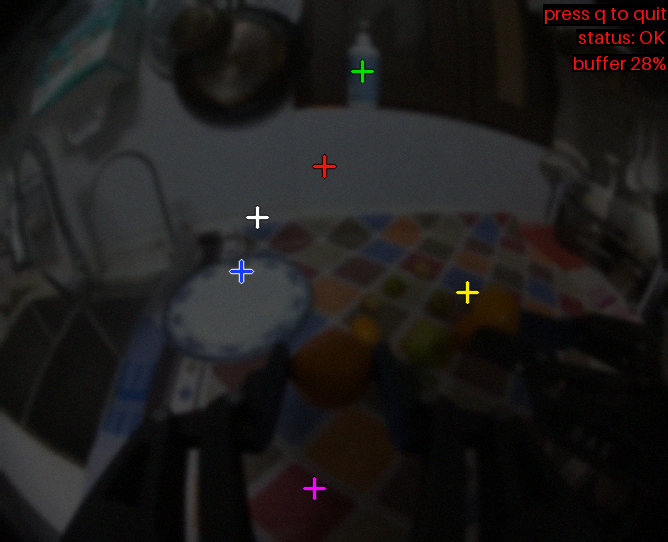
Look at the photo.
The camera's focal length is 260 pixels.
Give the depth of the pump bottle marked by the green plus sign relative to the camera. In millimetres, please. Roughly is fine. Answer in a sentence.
I'd say 331 mm.
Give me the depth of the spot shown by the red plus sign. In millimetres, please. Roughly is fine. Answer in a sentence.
The spot shown by the red plus sign sits about 432 mm away.
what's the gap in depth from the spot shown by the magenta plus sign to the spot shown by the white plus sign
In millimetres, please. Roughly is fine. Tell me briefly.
Approximately 311 mm.
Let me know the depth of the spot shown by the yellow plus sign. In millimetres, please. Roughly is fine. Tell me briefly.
About 356 mm.
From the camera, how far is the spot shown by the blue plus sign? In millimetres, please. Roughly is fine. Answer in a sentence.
It's about 397 mm away.
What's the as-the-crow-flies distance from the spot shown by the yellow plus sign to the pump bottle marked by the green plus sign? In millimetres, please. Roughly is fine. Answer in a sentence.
It's about 414 mm.
